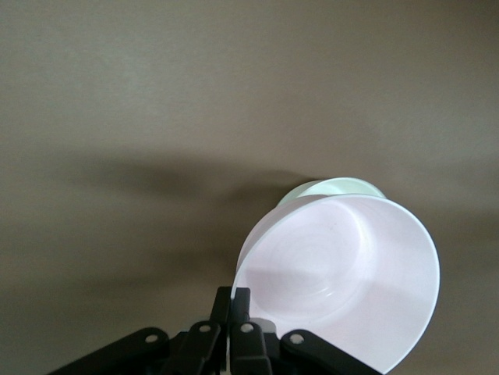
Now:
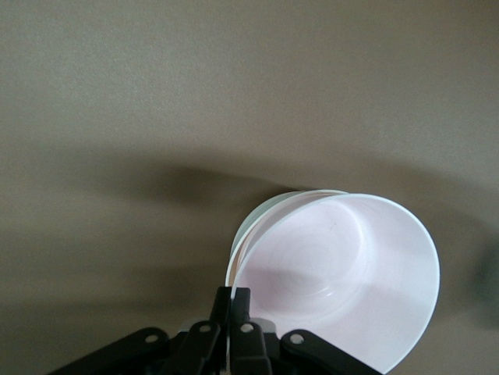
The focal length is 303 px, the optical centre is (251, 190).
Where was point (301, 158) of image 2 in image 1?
[324, 151]
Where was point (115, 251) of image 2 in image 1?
[184, 226]
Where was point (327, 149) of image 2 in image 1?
[344, 144]
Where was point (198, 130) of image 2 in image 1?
[247, 131]
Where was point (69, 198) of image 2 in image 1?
[152, 186]
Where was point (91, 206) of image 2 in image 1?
[168, 192]
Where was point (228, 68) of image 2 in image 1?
[269, 84]
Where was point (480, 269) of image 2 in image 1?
[468, 239]
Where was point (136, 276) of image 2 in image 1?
[200, 246]
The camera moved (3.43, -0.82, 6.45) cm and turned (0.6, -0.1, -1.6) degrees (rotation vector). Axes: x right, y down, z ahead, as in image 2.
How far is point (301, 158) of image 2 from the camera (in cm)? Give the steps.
Same point in image 1: (324, 151)
Lens distortion: small
Without the rotation = (324, 151) rotated by (-0.6, 0.1, 1.6) degrees = (325, 156)
Parallax in x = 325 - 301 = 24 px
Pixels from centre = 325 - 251 = 74 px
Depth = (focal length * move right - pixels from centre * move ahead) / parallax = (303 * 3.43 - 74 * 6.45) / 24 = (1039.29 - 477.3) / 24 = 561.99 / 24 = 23.4 cm
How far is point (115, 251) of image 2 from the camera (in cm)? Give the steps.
Same point in image 1: (184, 226)
Lens distortion: small
Without the rotation = (184, 226) rotated by (-0.6, 0.1, 1.6) degrees = (183, 227)
Parallax in x = 183 - 115 = 68 px
Pixels from centre = 183 - 251 = -68 px
Depth = (focal length * move right - pixels from centre * move ahead) / parallax = (303 * 3.43 - (-68) * 6.45) / 68 = (1039.29 - (-438.6)) / 68 = 1477.89 / 68 = 21.7 cm
